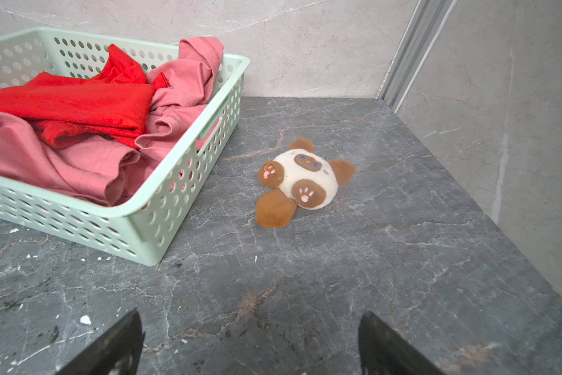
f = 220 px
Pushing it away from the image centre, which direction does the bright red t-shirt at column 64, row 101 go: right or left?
left
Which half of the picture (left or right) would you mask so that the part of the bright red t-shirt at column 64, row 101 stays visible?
right
